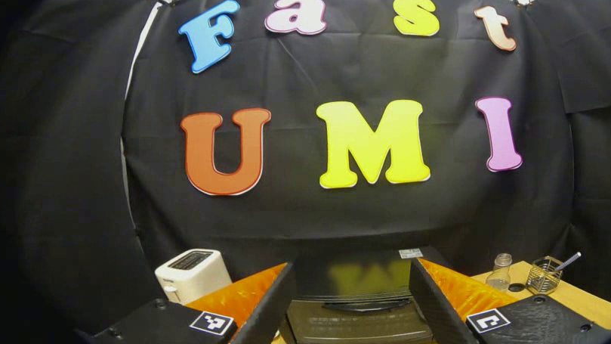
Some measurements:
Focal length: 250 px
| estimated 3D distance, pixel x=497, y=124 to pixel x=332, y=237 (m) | 0.64 |
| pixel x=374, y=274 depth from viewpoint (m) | 0.37 |
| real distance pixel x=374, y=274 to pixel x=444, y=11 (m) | 1.01 |
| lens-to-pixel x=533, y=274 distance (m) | 0.32 |
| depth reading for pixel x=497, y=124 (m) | 0.56 |
